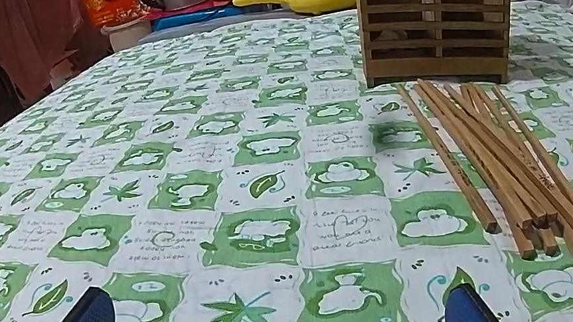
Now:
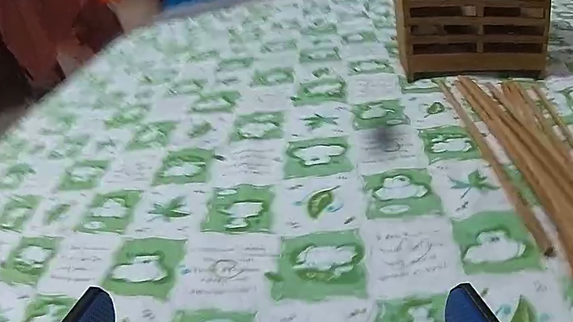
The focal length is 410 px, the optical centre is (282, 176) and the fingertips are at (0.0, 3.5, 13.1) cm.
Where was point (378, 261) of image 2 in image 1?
[312, 234]
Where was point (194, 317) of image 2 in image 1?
[128, 279]
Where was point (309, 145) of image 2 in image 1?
[262, 138]
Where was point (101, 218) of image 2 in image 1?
[61, 199]
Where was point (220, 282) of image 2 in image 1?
[157, 250]
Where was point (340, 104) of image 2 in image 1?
[299, 105]
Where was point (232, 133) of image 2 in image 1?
[192, 130]
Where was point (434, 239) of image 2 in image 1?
[371, 215]
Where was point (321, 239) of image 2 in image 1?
[258, 215]
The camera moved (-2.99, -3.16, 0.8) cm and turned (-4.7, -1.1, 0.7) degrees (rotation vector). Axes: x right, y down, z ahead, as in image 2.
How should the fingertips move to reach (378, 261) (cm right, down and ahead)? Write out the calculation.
In image 1: (312, 234)
Lens distortion: small
With the camera's turn undone = (312, 234) rotated by (4.7, 1.1, -0.7) degrees = (320, 200)
Parallax in y = 200 - 261 = -61 px
Pixels from centre = 200 - 176 = 24 px
Depth = (focal length × move down - pixels from centre × move ahead) / parallax = (410 × (-3.16) - 24 × 0.8) / (-61) = (-1295.6 - 19.2) / (-61) = -1314.8 / (-61) = 21.6 cm
Right of the camera ≈ 5.3 cm
Down from the camera ≈ 4.7 cm
Offset = (right, down, depth) - fingertips = (5.3, 4.7, 21.6) - (0.0, 3.5, 13.1) = (5.3, 1.2, 8.5) cm
Between the fingers? no
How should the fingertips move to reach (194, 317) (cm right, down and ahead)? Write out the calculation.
In image 1: (128, 279)
Lens distortion: large, but it has little effect on this depth
With the camera's turn undone = (128, 279) rotated by (4.7, 1.1, -0.7) degrees = (140, 245)
Parallax in y = 245 - 317 = -72 px
Pixels from centre = 245 - 176 = 69 px
Depth = (focal length × move down - pixels from centre × move ahead) / parallax = (410 × (-3.16) - 69 × 0.8) / (-72) = (-1295.6 - 55.2) / (-72) = -1350.8 / (-72) = 18.8 cm
Right of the camera ≈ -4.3 cm
Down from the camera ≈ 6.9 cm
Offset = (right, down, depth) - fingertips = (-4.3, 6.9, 18.8) - (0.0, 3.5, 13.1) = (-4.3, 3.4, 5.7) cm
Between the fingers? no
